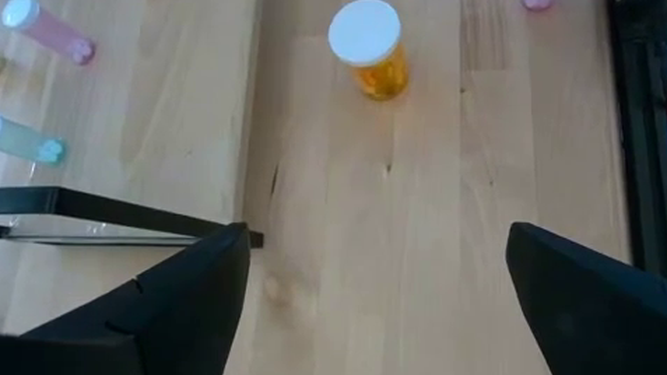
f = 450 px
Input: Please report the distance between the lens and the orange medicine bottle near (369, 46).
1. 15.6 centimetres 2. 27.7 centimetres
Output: 2
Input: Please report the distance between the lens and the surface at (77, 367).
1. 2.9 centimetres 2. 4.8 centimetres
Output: 2
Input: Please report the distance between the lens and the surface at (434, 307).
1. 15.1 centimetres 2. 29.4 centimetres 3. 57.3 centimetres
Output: 2
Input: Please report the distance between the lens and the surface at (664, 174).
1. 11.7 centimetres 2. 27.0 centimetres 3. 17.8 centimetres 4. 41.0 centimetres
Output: 2
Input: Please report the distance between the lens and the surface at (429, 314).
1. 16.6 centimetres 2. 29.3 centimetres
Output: 2
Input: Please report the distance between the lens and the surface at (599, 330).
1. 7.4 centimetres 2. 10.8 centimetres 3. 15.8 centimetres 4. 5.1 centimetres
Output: 1
